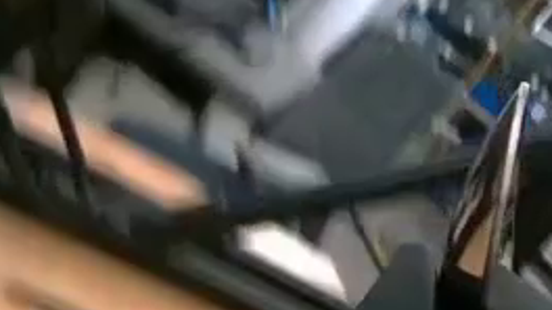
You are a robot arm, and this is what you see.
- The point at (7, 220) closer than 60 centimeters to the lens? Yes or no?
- yes
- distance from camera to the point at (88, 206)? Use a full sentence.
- Seen from the camera, the point at (88, 206) lies at a depth of 45.0 centimeters.
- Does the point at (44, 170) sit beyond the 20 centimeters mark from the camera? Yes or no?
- yes
